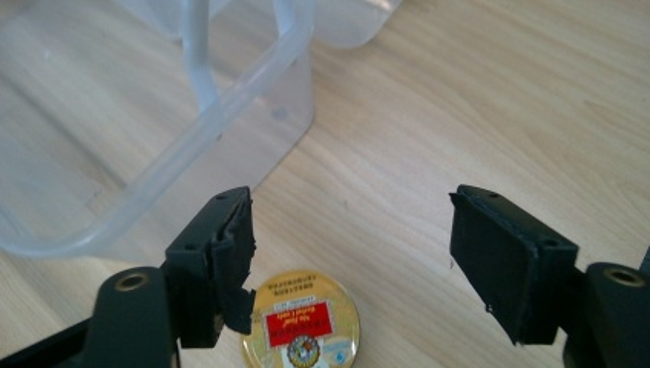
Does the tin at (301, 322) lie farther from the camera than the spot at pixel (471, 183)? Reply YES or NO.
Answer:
NO
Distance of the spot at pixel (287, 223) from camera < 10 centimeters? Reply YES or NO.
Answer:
NO
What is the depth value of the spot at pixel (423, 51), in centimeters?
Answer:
roughly 29.2 centimeters
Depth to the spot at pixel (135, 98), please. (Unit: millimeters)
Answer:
roughly 281 millimeters
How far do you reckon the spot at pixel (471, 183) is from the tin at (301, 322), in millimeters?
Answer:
roughly 156 millimeters
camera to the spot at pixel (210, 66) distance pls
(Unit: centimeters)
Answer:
roughly 29.1 centimeters
